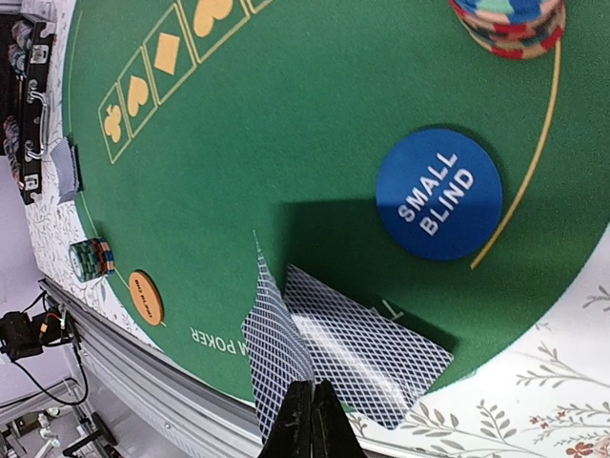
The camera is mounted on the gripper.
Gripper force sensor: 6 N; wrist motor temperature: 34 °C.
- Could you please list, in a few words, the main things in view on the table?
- Green mat, cards, stacked chips, blue and orange discs
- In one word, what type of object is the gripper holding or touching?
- Card
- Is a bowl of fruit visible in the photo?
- No, there is no bowl of fruit in view.
- Depth of the surface at column 266, row 211 from the viewer? Round it.
- 16 cm.
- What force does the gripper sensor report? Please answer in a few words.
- 6 N
